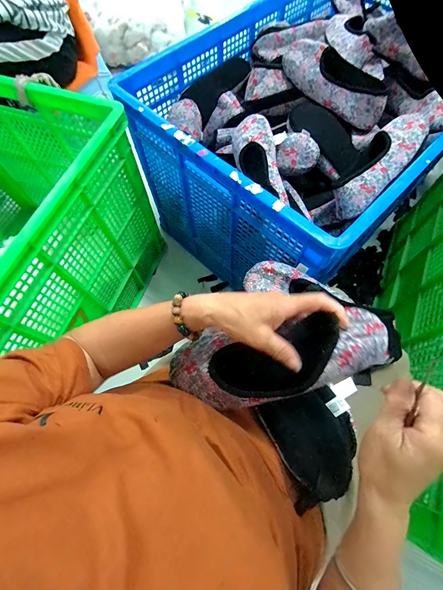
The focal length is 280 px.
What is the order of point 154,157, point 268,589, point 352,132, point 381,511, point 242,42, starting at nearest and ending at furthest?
point 268,589 → point 381,511 → point 352,132 → point 154,157 → point 242,42

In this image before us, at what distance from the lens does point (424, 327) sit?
2.075 feet

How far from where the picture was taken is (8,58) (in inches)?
35.25

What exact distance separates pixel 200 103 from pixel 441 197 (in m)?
0.84

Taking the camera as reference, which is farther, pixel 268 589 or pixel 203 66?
pixel 203 66

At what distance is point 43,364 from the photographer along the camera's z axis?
27.1cm

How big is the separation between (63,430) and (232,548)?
0.502 ft

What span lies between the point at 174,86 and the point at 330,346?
844mm

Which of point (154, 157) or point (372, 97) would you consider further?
point (154, 157)

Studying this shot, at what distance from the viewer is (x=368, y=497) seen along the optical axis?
23.8 centimetres

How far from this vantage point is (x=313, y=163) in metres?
0.63

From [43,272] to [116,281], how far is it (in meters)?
0.28

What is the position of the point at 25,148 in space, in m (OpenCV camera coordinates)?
(-0.596, -0.446, 0.842)

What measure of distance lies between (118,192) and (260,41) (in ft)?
1.99

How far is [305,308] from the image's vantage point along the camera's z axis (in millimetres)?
284

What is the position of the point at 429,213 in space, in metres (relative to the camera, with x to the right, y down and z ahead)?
(0.666, -0.261, 0.888)

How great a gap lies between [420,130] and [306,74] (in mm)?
288

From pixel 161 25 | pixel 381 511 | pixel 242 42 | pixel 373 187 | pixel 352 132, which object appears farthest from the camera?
pixel 161 25

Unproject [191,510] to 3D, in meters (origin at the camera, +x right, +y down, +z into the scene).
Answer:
(-0.023, 0.165, 0.212)

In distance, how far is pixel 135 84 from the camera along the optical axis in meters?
0.69

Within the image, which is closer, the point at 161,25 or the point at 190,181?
the point at 190,181

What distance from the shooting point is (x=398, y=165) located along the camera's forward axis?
0.57m

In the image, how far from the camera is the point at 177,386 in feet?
1.20
